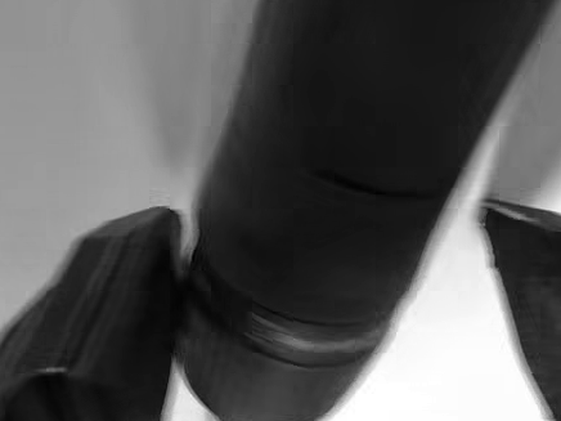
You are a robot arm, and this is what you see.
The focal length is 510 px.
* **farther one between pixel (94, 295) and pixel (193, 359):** Pixel (193, 359)
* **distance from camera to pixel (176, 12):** 8.9 cm
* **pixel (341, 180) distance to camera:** 6.7 cm
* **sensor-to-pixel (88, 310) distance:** 6.4 cm
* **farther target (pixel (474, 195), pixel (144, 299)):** Pixel (474, 195)
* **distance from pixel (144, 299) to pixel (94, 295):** 0.7 cm
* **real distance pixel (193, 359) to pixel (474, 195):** 6.3 cm
